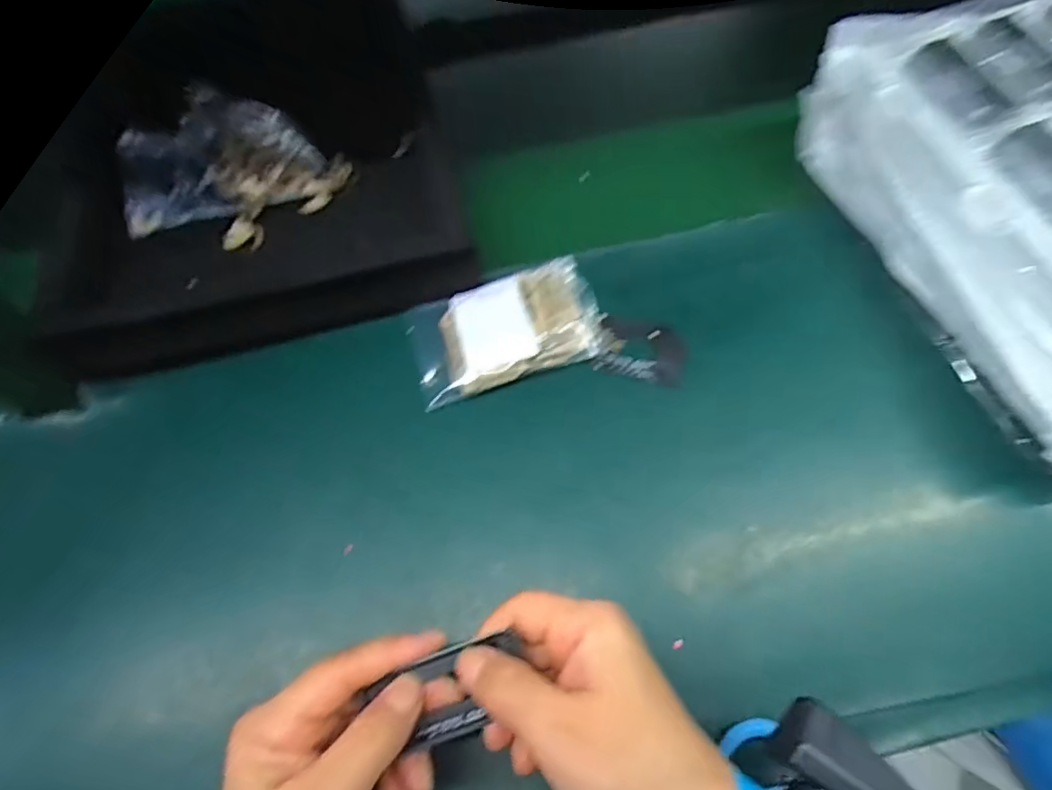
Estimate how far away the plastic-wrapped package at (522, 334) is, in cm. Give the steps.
Edge pixels: (415, 360), (597, 302)
True span: about 13.5 cm
Span in pixels = sqrt((597 - 415)^2 + (360 - 302)^2) = 191 px
Focal length: about 560 px
Depth = focal length * true span / span in pixels = 560 * 13.5 / 191 = 39.6 cm
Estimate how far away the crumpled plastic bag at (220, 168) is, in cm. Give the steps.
Edge pixels: (120, 169), (355, 169)
True span: about 18.3 cm
Span in pixels = 355 - 120 = 235 px
Depth = focal length * true span / span in pixels = 560 * 18.3 / 235 = 43.6 cm
